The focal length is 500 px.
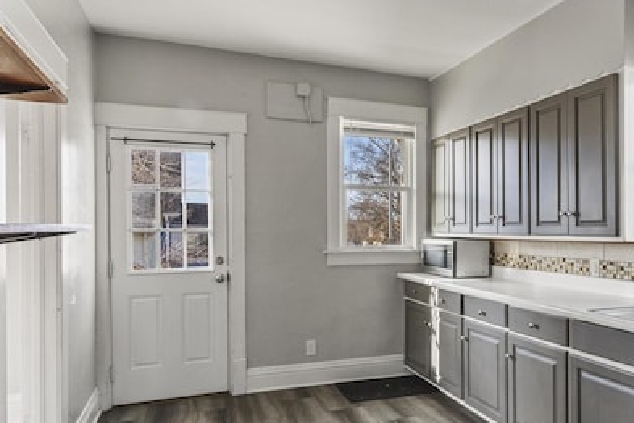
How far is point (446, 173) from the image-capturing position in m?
4.23

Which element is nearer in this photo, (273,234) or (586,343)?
(586,343)

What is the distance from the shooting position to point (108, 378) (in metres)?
3.75

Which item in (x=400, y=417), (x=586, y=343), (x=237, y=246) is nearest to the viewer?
(x=586, y=343)

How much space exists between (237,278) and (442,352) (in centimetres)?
167

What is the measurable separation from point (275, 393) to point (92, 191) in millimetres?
1988

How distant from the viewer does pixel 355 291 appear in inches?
167

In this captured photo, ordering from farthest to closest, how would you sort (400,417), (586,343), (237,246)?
1. (237,246)
2. (400,417)
3. (586,343)

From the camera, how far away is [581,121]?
275 centimetres

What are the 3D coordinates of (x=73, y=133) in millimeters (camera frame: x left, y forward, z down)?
(1381, 3117, -442)

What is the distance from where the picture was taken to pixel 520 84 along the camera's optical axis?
3.35 m

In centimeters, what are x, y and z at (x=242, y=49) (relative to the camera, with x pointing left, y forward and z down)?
(55, 404, -124)

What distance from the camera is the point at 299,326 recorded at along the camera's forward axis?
4.12 meters

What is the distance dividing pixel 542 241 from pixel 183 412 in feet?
9.21

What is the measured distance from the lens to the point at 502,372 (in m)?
2.91

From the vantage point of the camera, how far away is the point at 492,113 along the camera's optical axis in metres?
3.64

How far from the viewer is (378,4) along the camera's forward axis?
3.15 meters

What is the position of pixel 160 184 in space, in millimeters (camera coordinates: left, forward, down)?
(1150, 3963, -190)

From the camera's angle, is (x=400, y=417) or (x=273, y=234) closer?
(x=400, y=417)

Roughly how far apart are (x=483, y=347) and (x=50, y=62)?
9.36 feet

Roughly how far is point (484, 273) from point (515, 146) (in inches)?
43.6

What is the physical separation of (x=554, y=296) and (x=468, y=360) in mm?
776

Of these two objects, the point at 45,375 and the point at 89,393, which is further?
the point at 89,393
